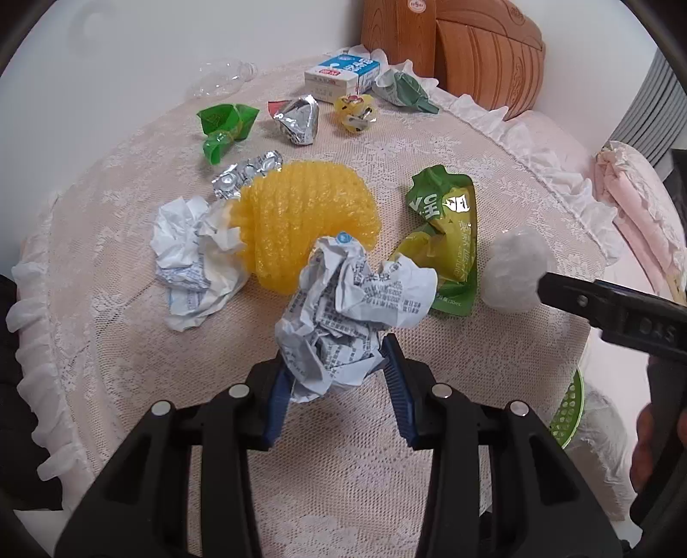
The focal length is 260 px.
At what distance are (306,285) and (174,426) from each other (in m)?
0.068

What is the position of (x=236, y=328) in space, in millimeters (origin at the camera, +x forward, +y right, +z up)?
(164, -67, -32)

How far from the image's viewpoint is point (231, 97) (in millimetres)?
295

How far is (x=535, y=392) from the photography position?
0.143 meters

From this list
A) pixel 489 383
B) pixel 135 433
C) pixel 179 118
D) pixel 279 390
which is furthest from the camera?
pixel 179 118

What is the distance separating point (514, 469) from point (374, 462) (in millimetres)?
107

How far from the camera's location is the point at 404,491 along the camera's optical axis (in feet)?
0.394

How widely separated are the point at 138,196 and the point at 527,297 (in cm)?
36.0

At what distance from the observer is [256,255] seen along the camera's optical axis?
129mm

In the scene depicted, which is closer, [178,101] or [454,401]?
[454,401]

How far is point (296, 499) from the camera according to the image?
0.117 meters

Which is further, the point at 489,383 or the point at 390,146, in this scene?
the point at 390,146

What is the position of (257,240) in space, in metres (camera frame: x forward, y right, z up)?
(0.125, -0.040, 0.019)

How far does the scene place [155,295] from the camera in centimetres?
17.0

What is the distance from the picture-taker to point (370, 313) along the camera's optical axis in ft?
0.292

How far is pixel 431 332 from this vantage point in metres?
0.165

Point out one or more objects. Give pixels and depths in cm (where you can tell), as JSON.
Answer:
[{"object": "yellow foam net", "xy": [299, 219]}, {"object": "green wrapper", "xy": [223, 125], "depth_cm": 20.1}, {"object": "clear bottle", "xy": [218, 79]}, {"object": "milk carton", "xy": [340, 77], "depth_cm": 24.9}, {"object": "foil wrapper", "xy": [298, 117], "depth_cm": 22.6}, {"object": "blister pack", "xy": [244, 175], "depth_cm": 20.3}]

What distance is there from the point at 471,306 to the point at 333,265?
110 mm
